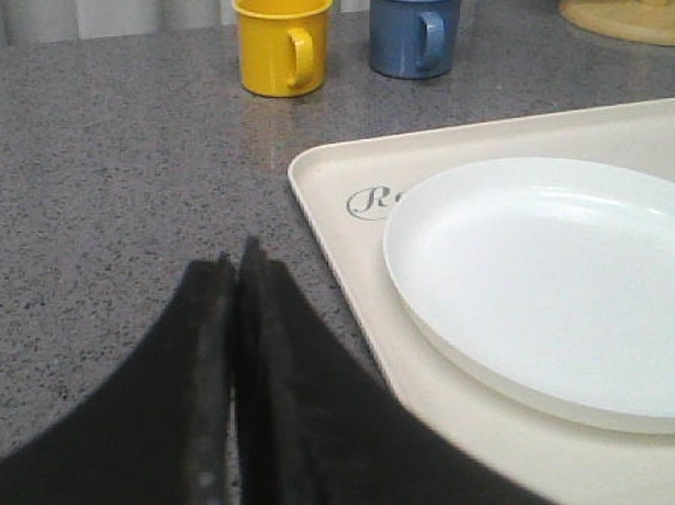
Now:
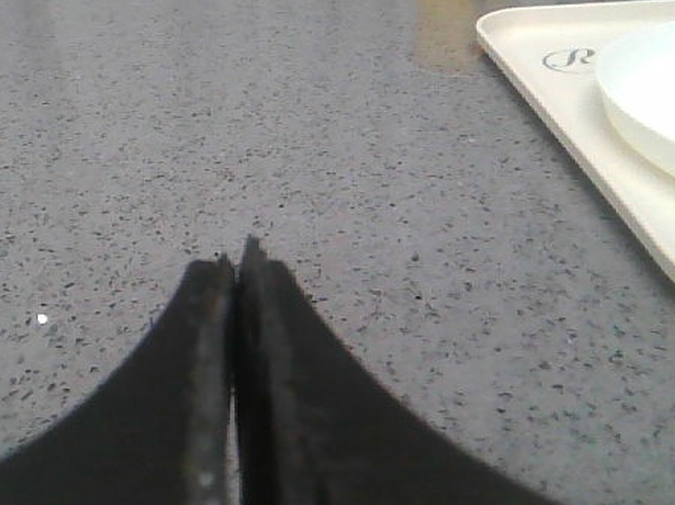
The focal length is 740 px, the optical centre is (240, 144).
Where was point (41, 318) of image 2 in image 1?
out of view
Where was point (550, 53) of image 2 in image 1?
[351, 195]
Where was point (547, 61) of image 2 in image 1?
[349, 205]
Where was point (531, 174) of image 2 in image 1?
hidden
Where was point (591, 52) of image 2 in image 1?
[387, 191]
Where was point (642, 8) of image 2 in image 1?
[427, 137]
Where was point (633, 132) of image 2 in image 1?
[410, 313]
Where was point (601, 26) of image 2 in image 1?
[395, 155]
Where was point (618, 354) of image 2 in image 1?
out of view
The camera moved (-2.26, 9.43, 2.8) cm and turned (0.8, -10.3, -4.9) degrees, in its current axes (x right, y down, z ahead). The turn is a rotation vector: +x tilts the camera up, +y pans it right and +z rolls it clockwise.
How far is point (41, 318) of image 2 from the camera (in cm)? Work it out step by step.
In image 1: out of view, so can't triangulate
Depth ≈ 22.8 cm
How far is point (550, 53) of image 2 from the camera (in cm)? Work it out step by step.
In image 1: (351, 195)
Lens distortion: small
Corrected for the turn = (351, 195) rotated by (-0.8, 10.3, 4.9) degrees = (487, 223)
Shift in y = 223 - 53 = 170 px
Pixels from centre = 223 - 144 = 79 px
Depth = (focal length * move down - pixels from centre * move ahead) / shift = (740 * 9.43 - 79 * 2.8) / 170 = (6978.2 - 221.2) / 170 = 6757 / 170 = 39.7 cm
